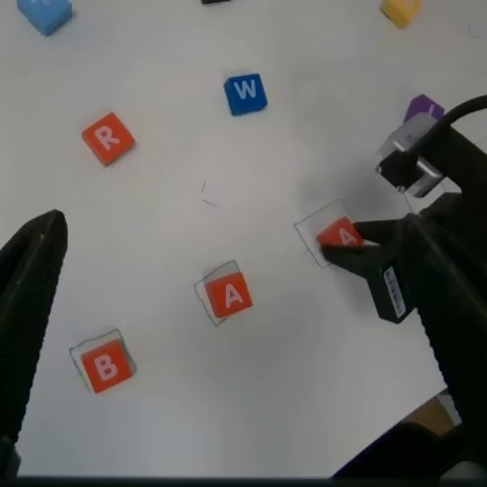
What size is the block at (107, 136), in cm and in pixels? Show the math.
Physical size: about 3.1 cm
Edge pixels: (96, 122), (121, 155)
Size in pixels = sqrt((121 - 96)^2 + (155 - 122)^2) = 41 px
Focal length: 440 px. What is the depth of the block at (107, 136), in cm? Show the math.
Distance = focal length * physical size / size in pixels = 440 * 3.1 / 41 = 33.3 cm
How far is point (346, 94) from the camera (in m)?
0.421
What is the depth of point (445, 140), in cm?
25.3
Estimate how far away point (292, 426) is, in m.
0.370
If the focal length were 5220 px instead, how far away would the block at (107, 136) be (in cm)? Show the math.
Distance = focal length * physical size / size in pixels = 5220 * 3.1 / 41 = 394.7 cm
